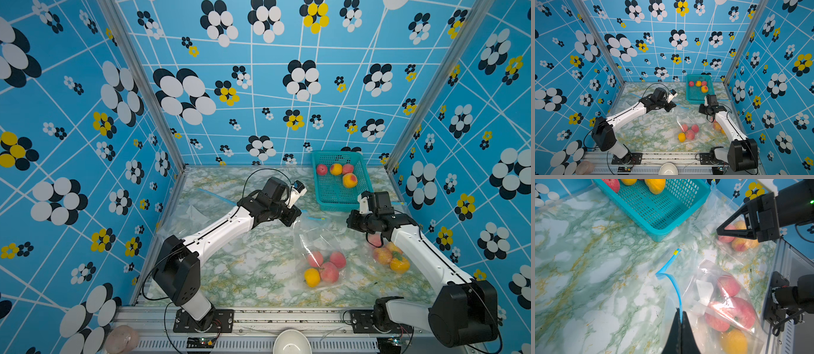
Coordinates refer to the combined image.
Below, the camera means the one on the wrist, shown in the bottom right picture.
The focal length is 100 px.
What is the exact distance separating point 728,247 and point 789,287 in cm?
22.7

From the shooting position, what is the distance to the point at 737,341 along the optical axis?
242 mm

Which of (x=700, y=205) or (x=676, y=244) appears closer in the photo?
(x=700, y=205)

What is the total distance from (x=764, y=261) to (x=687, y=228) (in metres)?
0.355

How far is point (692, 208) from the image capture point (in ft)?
0.902

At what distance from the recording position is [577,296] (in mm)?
231

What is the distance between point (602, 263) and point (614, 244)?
2.41 inches

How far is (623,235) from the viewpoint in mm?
310

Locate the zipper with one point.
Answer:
[670,263]

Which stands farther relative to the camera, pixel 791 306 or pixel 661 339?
pixel 791 306

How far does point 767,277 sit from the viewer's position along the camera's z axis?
395mm

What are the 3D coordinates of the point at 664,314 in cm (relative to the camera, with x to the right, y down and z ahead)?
(-3.9, 13.4, 26.2)

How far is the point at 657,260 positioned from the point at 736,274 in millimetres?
289

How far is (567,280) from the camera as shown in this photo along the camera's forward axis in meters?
0.237

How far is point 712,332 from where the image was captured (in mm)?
266

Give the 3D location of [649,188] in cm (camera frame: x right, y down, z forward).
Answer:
(-12.2, -27.5, 39.7)

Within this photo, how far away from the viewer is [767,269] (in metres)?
0.408
